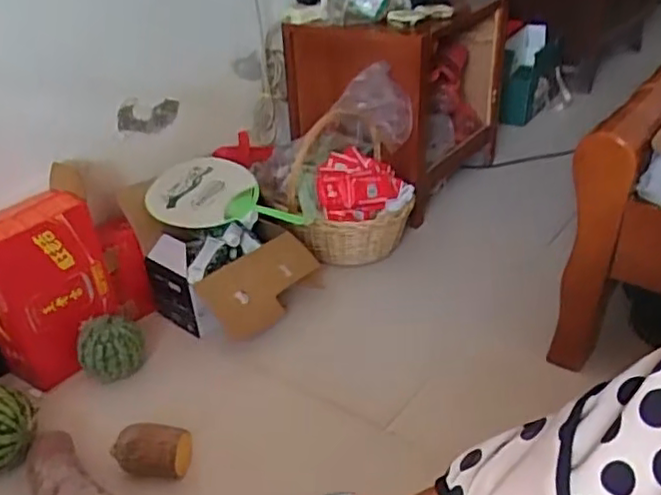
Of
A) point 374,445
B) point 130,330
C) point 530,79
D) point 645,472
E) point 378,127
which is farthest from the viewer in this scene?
point 530,79

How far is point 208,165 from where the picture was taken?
63.45 inches

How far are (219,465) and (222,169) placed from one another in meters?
0.77

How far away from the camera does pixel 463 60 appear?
6.622 feet

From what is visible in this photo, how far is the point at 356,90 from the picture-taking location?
162.8 cm

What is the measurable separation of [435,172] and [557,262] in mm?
460

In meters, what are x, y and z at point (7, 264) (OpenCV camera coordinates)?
(-0.586, 0.031, 1.190)

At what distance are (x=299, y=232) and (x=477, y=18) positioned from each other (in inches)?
38.75

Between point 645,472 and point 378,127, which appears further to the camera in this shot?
point 378,127

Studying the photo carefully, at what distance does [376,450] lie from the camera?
3.856 ft

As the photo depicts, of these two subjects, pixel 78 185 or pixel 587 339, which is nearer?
pixel 587 339

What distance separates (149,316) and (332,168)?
0.59 metres

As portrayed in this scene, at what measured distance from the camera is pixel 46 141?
1413mm

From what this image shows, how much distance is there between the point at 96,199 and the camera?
1.41 metres

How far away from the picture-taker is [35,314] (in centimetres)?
125.8

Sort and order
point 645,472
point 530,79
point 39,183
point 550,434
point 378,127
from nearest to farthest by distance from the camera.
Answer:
point 645,472 < point 550,434 < point 39,183 < point 378,127 < point 530,79

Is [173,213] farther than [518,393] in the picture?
Yes

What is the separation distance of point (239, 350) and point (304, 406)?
260 millimetres

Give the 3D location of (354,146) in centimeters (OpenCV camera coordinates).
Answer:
(6.4, -26.7, 175.1)

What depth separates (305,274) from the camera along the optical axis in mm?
1500

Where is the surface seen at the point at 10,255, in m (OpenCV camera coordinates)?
(-0.579, 0.015, 1.188)

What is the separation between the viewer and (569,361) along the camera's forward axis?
128.5 cm

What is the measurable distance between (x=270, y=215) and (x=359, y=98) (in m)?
0.40
